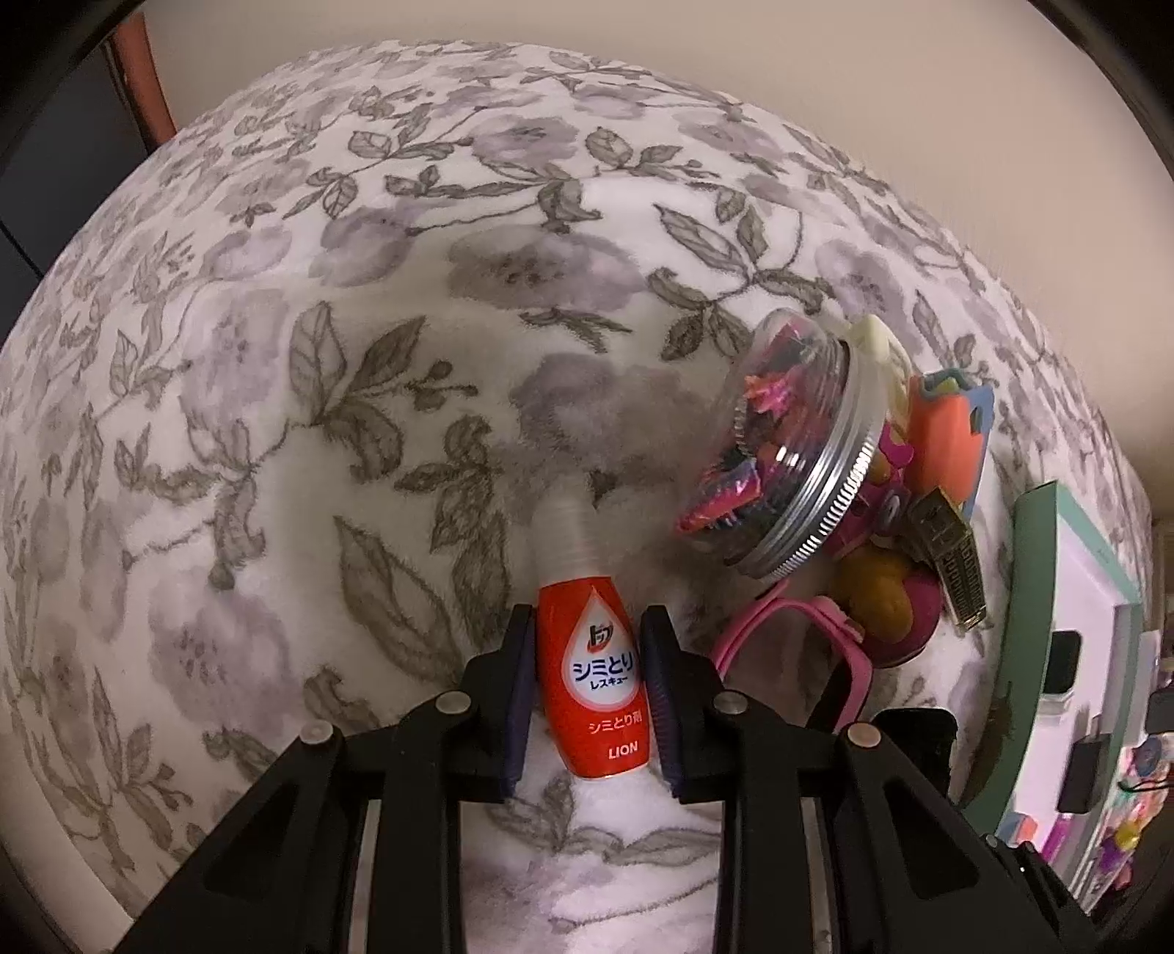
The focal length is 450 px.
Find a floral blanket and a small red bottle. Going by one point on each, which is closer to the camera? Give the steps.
Floral blanket: pixel (405, 286), depth: about 15.5 cm
Small red bottle: pixel (588, 664), depth: about 10.6 cm
Depths: 10.6 < 15.5
Answer: small red bottle
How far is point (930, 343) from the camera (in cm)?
18.1
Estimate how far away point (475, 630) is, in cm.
12.5
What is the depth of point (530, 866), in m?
0.11
